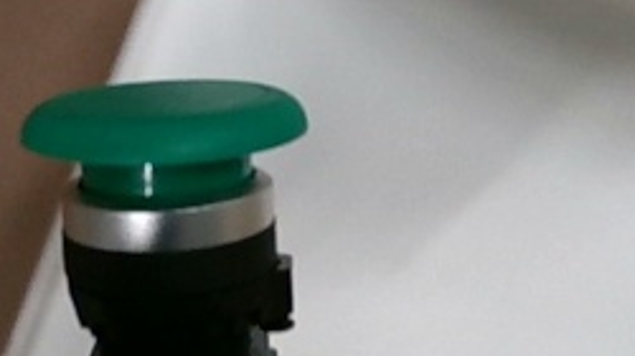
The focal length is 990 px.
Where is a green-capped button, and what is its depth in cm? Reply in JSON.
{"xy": [151, 143], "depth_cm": 12.9}
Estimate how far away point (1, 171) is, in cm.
29.0
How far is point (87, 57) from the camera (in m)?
0.29
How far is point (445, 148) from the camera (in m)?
0.29
